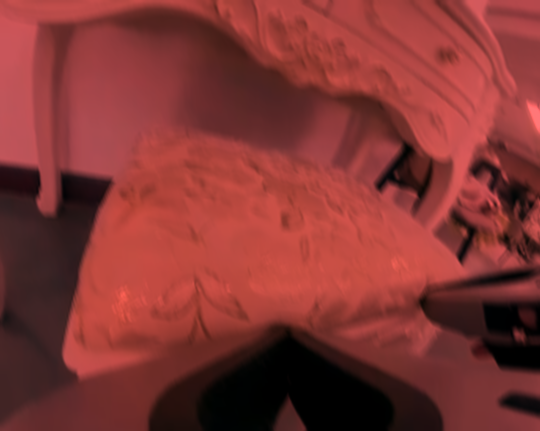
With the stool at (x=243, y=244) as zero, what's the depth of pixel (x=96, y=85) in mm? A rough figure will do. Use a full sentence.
The difference in camera distance, pixel (x=96, y=85) minus the stool at (x=243, y=244), is 376 mm.
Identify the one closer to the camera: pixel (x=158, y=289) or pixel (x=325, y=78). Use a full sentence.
For pixel (x=158, y=289) versus pixel (x=325, y=78), closer to the camera is pixel (x=158, y=289).
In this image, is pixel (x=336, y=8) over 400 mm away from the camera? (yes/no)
no
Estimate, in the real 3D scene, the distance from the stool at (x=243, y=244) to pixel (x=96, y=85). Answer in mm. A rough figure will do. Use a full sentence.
The vector from the stool at (x=243, y=244) to pixel (x=96, y=85) has a length of 672 mm.
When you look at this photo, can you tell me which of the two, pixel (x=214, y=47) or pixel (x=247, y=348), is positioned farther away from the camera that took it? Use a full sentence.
From the camera's viewpoint, the farther of pixel (x=214, y=47) and pixel (x=247, y=348) is pixel (x=214, y=47).
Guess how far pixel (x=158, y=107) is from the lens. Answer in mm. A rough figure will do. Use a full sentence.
The range from the camera to pixel (x=158, y=107) is 591 mm.
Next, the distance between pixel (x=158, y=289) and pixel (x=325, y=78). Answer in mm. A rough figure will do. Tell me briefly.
Straight-line distance, pixel (x=158, y=289) to pixel (x=325, y=78): 292 mm.
